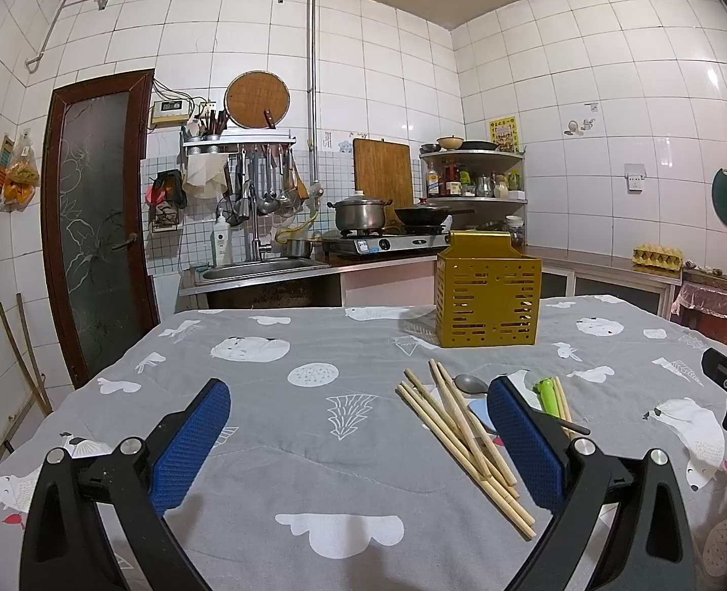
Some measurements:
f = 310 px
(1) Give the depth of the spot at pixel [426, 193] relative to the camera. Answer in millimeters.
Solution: That's 2094 millimeters.
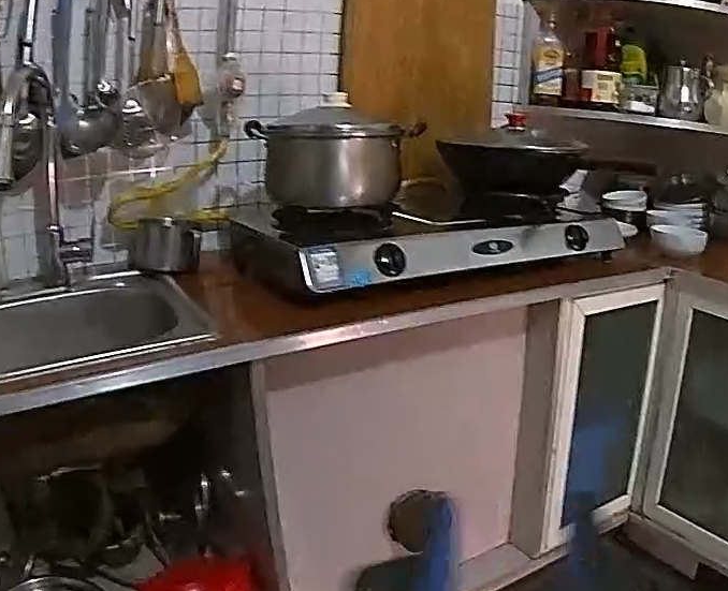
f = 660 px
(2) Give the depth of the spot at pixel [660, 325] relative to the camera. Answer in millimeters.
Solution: That's 1337 millimeters.
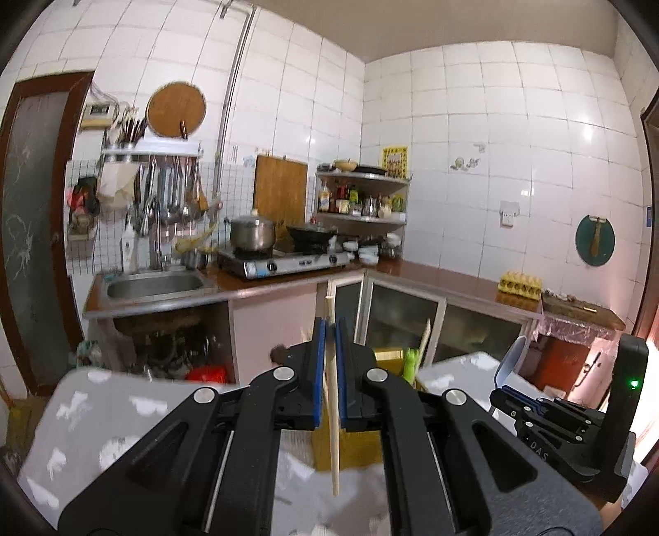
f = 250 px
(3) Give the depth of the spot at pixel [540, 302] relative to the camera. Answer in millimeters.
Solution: That's 1079 millimeters.
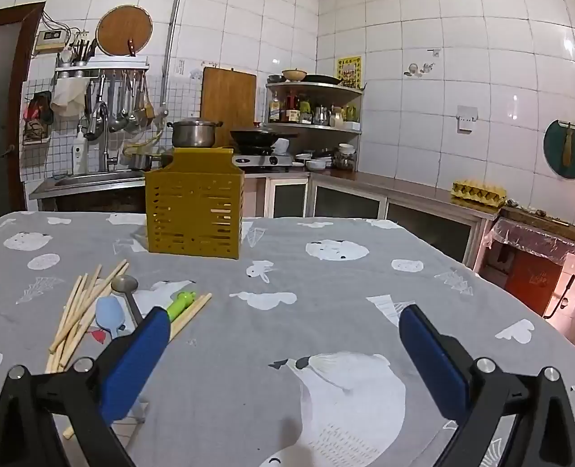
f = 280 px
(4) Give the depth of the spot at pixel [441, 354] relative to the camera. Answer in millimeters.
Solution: That's 72 millimeters.
